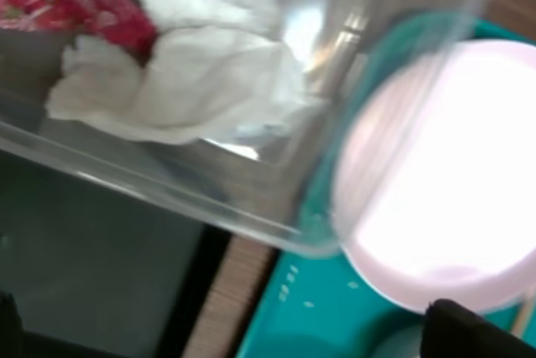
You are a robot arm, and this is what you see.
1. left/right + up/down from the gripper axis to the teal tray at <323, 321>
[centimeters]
Right by 7.2 centimeters; down by 18.5 centimeters.
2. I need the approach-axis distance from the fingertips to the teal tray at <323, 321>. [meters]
0.178 meters.
